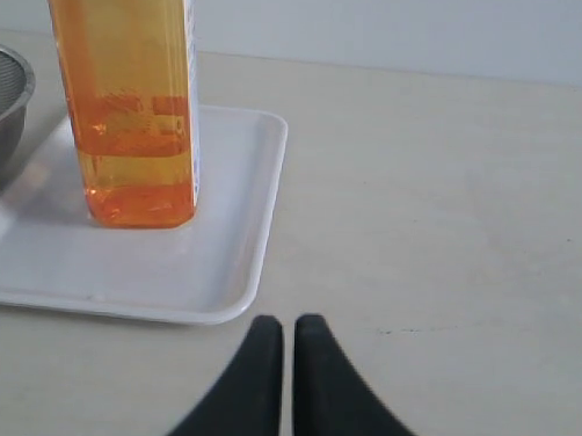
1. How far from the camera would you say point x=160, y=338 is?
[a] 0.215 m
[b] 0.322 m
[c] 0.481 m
[b]
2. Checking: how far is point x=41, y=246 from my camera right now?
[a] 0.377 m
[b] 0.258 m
[a]
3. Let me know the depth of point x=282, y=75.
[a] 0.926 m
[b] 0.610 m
[b]
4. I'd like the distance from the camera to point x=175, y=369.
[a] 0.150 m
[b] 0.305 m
[b]
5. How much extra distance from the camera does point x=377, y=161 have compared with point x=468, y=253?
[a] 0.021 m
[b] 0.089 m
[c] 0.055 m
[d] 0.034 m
[b]
